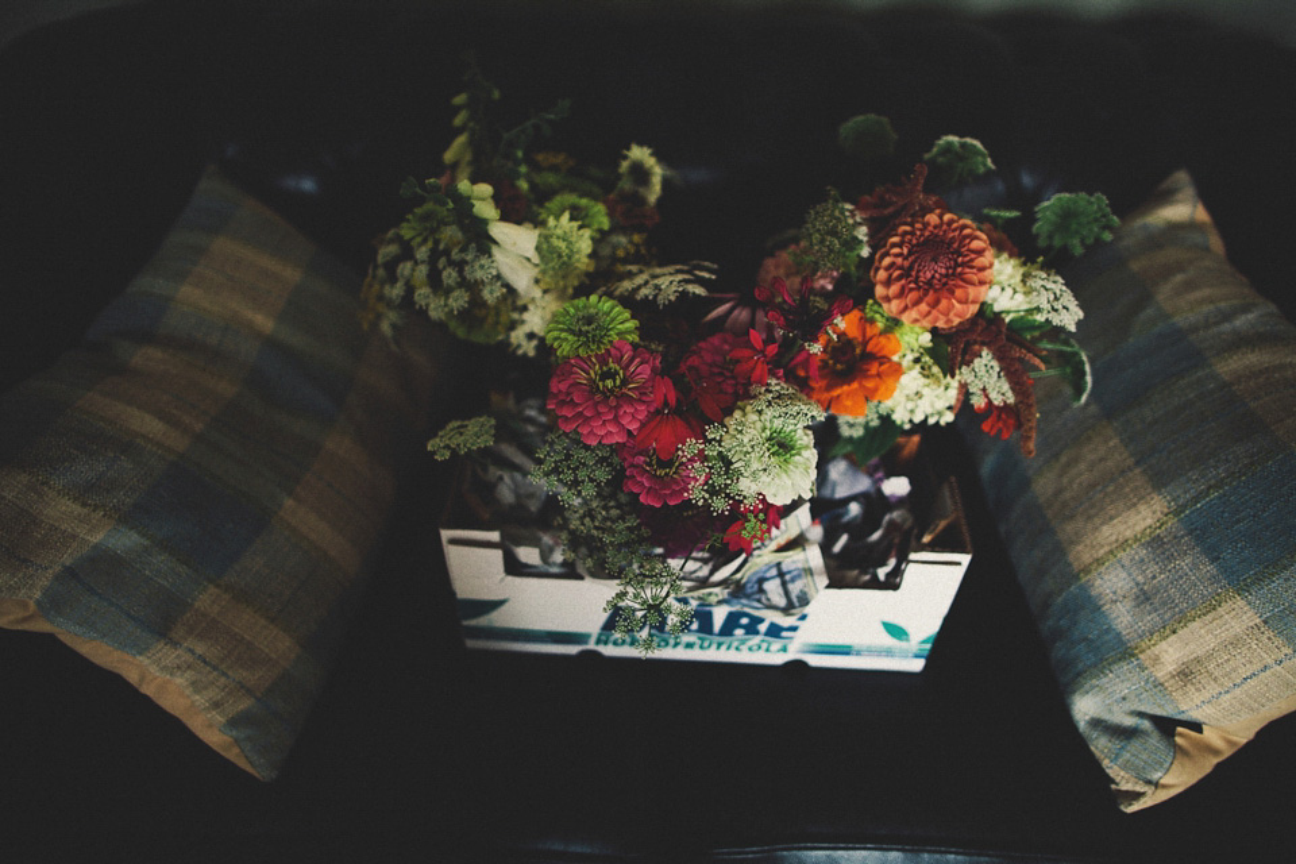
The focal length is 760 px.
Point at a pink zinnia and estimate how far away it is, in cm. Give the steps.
Pixel: (605, 393)
Edges: (558, 420), (659, 362)
Apparent size = √((659 - 558)² + (420 - 362)²) = 116 px
Real size ≈ 7.8 cm
Distance = focal length × real size / apparent size = 760 × 7.8 / 116 = 51.1 cm
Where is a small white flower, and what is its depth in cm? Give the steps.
Pixel: (772, 444)
Edges: (772, 382), (774, 504)
Apparent size = √((774 - 772)² + (504 - 382)²) = 122 px
Real size ≈ 8.1 cm
Distance = focal length × real size / apparent size = 760 × 8.1 / 122 = 50.5 cm
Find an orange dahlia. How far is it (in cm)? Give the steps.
Pixel: (933, 270)
Edges: (878, 301), (988, 240)
Apparent size = √((988 - 878)² + (301 - 240)²) = 126 px
Real size ≈ 8.7 cm
Distance = focal length × real size / apparent size = 760 × 8.7 / 126 = 52.5 cm
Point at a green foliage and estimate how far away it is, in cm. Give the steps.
Pixel: (650, 605)
Edges: (641, 652), (656, 558)
Apparent size = √((656 - 641)² + (652 - 558)²) = 95 px
Real size ≈ 6.7 cm
Distance = focal length × real size / apparent size = 760 × 6.7 / 95 = 53.6 cm
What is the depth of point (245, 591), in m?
0.58
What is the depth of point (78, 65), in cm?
75.8
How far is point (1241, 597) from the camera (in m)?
0.54
